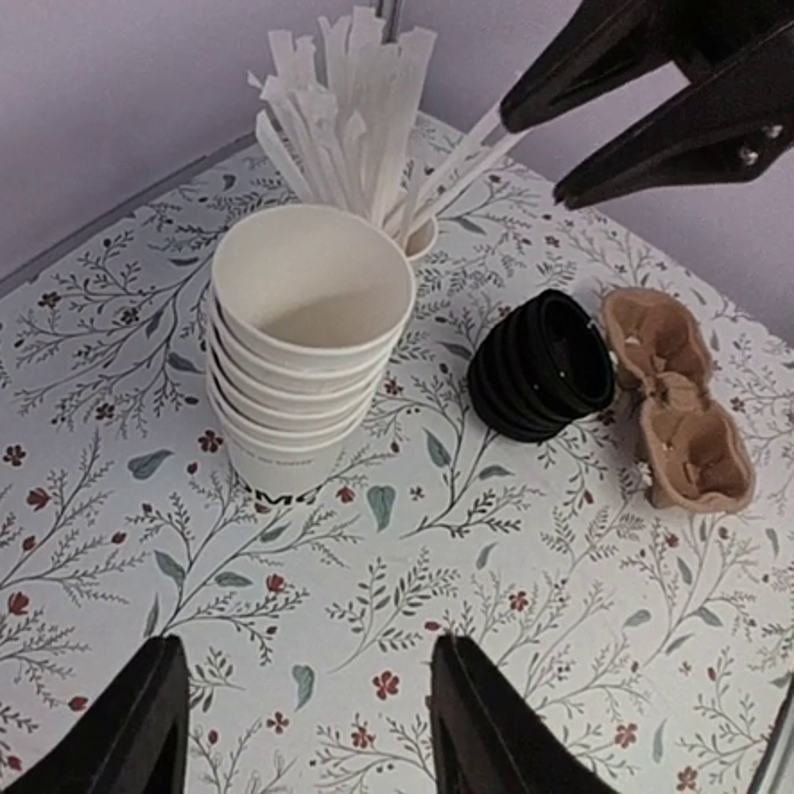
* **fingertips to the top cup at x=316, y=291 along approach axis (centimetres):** 22.7
